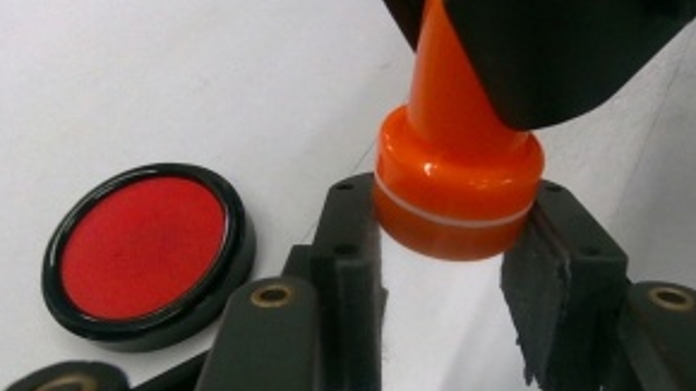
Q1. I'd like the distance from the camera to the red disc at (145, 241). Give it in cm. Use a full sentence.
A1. The z-distance from the camera to the red disc at (145, 241) is 17.1cm.

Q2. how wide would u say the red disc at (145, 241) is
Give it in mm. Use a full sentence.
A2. The width of the red disc at (145, 241) is 55mm.

